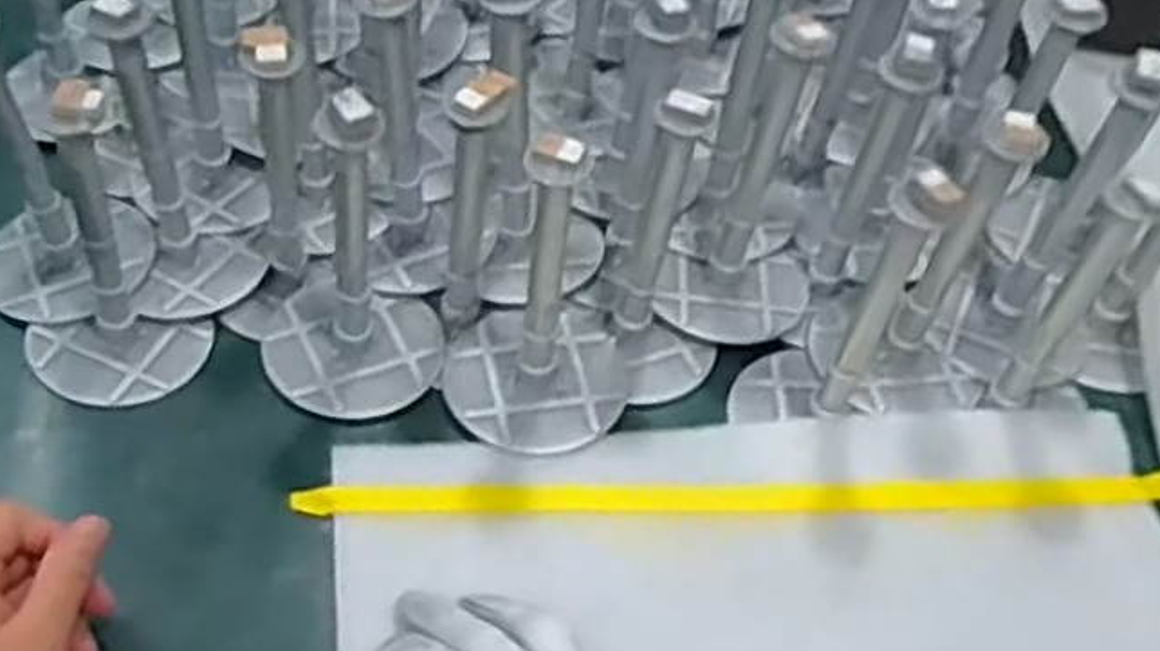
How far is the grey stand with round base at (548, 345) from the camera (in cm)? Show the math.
Endpoints: (583, 145), (469, 433)
True size ≈ 14.5 cm
Size in pixels = √((583 - 469)² + (433 - 145)²) = 310 px
Focal length ≈ 1210 px
Depth = focal length · true size / size in pixels = 1210 · 14.5 / 310 = 56.6 cm
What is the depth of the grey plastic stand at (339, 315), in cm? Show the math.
Endpoints: (375, 108), (290, 403)
True size ≈ 14.4 cm
Size in pixels = √((375 - 290)² + (403 - 108)²) = 307 px
Depth = focal length · true size / size in pixels = 1210 · 14.4 / 307 = 56.8 cm
